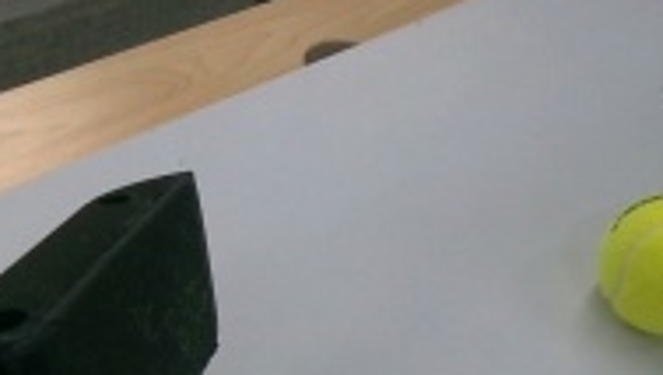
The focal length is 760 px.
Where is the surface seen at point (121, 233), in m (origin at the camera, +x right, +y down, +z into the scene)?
(-0.022, 0.005, 0.086)

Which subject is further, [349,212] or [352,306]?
[349,212]

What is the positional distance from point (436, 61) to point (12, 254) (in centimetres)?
27.7

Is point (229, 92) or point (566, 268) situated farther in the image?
point (229, 92)

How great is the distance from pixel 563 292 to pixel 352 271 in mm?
104

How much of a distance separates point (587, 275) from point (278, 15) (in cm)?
31.2

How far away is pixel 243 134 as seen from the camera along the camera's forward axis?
441 millimetres

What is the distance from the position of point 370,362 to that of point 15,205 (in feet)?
0.61

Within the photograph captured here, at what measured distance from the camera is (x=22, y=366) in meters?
0.07

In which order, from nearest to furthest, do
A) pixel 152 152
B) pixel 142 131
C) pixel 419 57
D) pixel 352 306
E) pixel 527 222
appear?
pixel 352 306 → pixel 527 222 → pixel 152 152 → pixel 142 131 → pixel 419 57

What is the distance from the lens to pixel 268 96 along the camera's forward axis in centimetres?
46.9

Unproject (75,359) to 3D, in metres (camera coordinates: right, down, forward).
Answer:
(-0.023, 0.016, 0.075)

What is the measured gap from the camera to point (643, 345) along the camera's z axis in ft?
1.10

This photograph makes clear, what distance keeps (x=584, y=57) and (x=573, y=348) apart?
261 mm

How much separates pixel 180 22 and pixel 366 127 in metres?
1.47

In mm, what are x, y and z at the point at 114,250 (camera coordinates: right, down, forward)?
(-22, 7, 83)

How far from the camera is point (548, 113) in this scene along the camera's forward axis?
0.47 m

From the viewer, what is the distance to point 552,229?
0.40 meters

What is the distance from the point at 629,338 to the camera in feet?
1.12

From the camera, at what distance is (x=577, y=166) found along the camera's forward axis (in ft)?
1.43

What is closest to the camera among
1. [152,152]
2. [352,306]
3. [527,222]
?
[352,306]

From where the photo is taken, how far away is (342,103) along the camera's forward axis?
0.47 metres
